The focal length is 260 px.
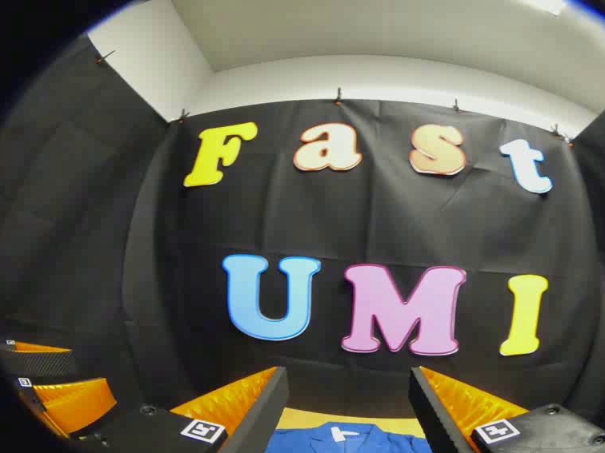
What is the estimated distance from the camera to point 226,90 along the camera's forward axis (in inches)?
52.57

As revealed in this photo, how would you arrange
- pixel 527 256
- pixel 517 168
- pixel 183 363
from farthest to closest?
pixel 183 363 → pixel 517 168 → pixel 527 256

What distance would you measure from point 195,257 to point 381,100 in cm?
106.8

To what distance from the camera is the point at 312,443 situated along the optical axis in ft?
1.586

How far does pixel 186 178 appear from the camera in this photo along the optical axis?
0.983 m

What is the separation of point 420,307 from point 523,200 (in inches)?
24.36

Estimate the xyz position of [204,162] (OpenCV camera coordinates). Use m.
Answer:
(-0.416, -0.308, 0.988)

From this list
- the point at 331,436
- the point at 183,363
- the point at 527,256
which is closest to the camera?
the point at 331,436

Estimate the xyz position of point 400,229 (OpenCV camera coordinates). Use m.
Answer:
(0.308, 0.007, 0.766)

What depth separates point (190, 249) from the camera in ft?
3.079

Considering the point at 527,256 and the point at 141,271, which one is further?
the point at 141,271

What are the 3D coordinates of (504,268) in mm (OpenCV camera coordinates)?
(660, 141, 638)

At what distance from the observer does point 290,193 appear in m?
0.901

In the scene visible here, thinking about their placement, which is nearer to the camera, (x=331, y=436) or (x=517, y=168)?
(x=331, y=436)

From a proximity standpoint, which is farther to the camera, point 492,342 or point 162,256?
point 162,256

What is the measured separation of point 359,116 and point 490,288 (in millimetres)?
888

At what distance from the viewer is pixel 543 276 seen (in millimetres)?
582

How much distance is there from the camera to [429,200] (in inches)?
30.55

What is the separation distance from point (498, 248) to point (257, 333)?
89.3 centimetres

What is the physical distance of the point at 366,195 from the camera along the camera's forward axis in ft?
2.717

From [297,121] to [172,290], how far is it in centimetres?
92.5

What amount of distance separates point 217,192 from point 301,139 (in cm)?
40.3

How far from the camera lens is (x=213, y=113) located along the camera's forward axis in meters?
1.052
